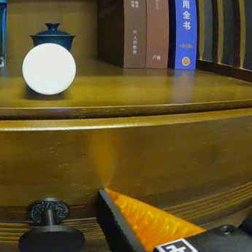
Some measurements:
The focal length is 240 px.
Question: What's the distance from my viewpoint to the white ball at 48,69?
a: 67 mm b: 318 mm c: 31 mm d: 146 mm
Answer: d

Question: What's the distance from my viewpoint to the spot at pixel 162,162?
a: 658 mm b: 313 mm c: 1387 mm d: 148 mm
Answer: d

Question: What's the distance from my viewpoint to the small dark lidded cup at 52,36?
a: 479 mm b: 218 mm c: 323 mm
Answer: c

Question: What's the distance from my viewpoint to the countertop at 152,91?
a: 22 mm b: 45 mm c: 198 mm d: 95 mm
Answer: c

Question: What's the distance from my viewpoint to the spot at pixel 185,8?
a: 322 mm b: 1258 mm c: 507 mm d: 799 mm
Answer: a

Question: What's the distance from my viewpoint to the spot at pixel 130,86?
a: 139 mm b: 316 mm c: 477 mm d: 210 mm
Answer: d

